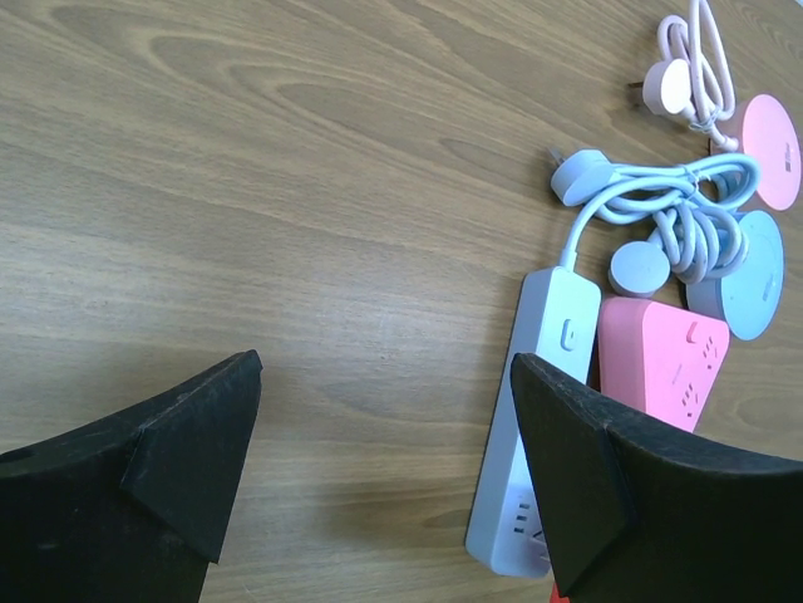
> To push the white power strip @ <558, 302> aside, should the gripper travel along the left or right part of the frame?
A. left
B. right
B. right
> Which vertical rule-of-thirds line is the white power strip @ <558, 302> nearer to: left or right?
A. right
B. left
A. right
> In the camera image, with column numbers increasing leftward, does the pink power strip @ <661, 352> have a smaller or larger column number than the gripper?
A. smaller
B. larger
A. smaller
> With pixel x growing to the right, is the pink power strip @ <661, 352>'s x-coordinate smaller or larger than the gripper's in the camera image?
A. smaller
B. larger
B. larger
